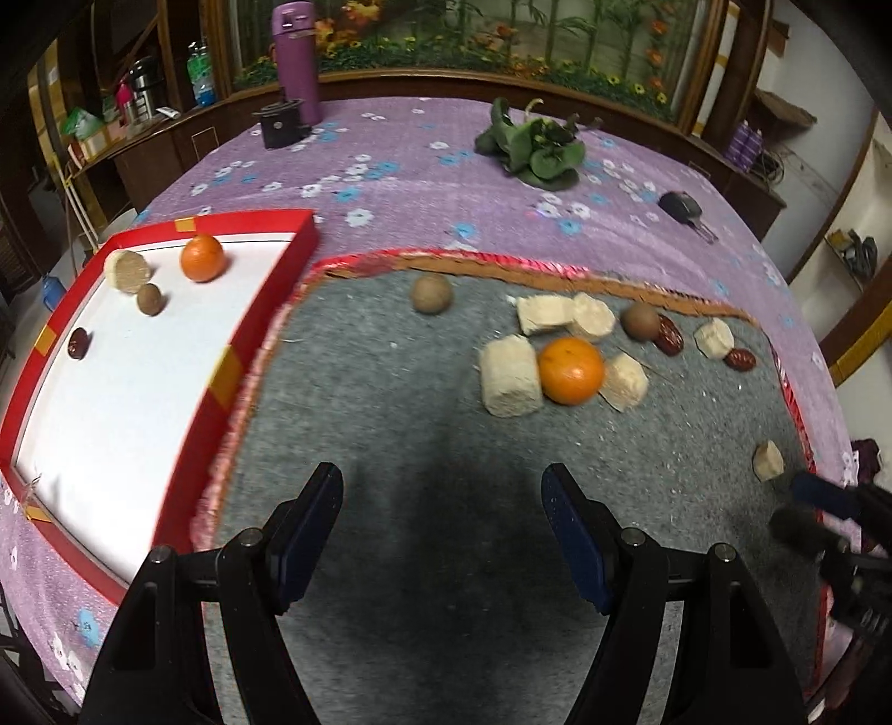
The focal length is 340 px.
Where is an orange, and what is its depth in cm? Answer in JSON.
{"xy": [572, 371], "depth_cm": 14.8}
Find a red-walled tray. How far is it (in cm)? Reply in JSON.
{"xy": [223, 374], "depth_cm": 13.8}
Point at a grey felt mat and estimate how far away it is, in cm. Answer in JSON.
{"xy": [391, 391], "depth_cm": 16.3}
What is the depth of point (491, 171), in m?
0.309
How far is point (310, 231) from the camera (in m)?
0.207
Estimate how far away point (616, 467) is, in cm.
15.0
